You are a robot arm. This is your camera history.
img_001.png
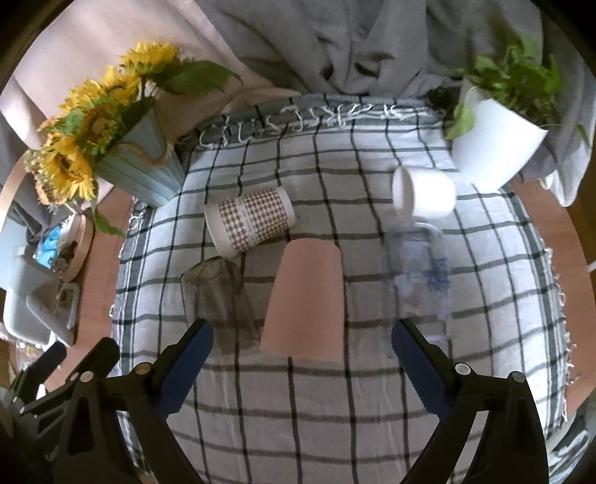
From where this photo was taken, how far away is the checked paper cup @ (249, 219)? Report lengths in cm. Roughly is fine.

24 cm.

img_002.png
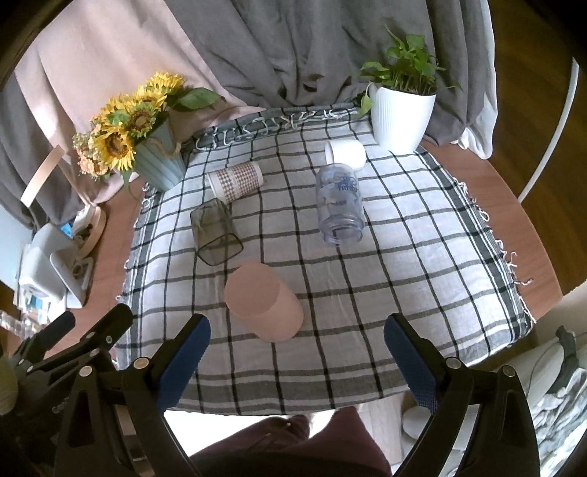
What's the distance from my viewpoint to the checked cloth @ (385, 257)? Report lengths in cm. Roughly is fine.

31 cm.

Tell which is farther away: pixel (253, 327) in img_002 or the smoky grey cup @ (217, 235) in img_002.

The smoky grey cup @ (217, 235) in img_002.

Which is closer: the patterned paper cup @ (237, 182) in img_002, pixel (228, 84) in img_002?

The patterned paper cup @ (237, 182) in img_002.

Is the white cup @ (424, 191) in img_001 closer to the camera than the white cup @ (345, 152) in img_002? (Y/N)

Y.

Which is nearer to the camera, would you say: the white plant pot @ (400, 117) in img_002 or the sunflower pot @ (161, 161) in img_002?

The white plant pot.

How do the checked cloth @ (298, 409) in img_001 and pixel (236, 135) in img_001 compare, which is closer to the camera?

The checked cloth @ (298, 409) in img_001.

